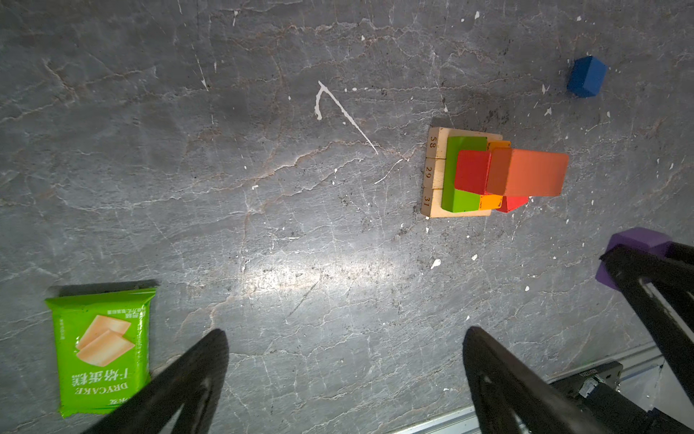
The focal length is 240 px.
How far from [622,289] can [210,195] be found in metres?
0.251

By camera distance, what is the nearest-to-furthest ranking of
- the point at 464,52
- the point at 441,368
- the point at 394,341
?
the point at 464,52 < the point at 394,341 < the point at 441,368

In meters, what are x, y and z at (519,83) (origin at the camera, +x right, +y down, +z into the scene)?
(0.173, -0.114, 0.243)

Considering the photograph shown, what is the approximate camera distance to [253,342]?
0.664 ft

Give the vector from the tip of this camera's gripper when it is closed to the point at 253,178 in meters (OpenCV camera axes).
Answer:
(-0.067, -0.069, 0.083)

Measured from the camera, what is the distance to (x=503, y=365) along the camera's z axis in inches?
2.82

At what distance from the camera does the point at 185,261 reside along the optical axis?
173 millimetres

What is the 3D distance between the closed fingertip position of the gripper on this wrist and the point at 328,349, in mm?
156

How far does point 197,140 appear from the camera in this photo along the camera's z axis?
0.528ft

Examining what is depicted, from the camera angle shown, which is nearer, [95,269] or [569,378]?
[95,269]

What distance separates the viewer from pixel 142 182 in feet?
0.510

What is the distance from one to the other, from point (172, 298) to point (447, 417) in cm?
34.7

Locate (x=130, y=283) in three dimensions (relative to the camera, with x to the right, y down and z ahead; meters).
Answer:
(-0.147, 0.050, 0.165)

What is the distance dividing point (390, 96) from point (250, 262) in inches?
6.61

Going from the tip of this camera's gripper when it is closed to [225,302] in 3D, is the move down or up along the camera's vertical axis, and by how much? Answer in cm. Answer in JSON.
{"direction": "down", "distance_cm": 2.0}

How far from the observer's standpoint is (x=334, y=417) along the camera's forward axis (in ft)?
0.813

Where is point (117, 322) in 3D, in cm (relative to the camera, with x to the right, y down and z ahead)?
(-14.6, 7.0, 15.4)

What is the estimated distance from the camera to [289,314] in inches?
8.20

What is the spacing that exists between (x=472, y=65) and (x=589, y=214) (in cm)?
27.6

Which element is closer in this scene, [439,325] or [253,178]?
[253,178]

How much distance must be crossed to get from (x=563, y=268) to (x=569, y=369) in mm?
195

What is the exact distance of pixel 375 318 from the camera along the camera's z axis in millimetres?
240

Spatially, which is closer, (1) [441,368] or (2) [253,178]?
(2) [253,178]

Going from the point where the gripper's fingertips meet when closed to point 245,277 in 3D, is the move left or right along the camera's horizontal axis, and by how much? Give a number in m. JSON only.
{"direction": "left", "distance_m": 0.078}

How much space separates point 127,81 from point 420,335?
0.317m

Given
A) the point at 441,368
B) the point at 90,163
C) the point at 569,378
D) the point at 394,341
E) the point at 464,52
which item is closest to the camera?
the point at 90,163

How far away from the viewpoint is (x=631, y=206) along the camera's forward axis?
364 mm
